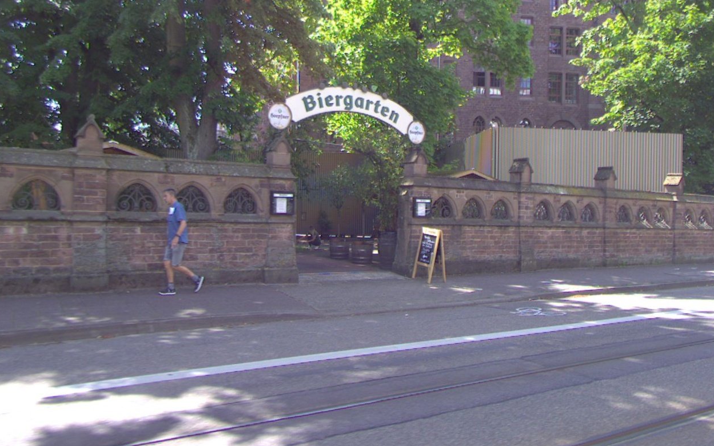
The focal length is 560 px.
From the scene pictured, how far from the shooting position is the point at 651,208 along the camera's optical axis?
60.0 ft

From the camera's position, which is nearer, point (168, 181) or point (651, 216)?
point (168, 181)

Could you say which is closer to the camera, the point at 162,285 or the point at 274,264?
the point at 162,285

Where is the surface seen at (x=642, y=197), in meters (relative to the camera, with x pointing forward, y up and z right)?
(17.86, 0.77, 8.91)

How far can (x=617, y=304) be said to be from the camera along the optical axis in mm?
10002

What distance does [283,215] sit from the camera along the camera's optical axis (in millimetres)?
11263

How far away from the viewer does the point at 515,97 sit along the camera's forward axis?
41.2m

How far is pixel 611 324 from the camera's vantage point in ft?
26.4

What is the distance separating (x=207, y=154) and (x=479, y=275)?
22.5ft

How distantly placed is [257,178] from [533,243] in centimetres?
811

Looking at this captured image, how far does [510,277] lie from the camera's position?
12987mm

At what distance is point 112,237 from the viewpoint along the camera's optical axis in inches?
378

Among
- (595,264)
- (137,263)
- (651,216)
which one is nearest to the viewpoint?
(137,263)

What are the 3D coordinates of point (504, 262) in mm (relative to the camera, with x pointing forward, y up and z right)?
(14683, -987, 3793)

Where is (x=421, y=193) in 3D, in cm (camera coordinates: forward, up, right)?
(1317, 66, 149)

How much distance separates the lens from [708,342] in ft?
22.7

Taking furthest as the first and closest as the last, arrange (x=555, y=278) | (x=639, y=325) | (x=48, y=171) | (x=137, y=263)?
(x=555, y=278) → (x=137, y=263) → (x=48, y=171) → (x=639, y=325)

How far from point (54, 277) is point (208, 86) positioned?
555 cm

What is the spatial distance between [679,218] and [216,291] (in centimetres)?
1661

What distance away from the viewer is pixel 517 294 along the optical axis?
36.9ft

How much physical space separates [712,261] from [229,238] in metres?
16.3

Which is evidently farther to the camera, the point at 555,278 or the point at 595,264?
the point at 595,264

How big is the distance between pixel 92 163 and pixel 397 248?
6.73 meters
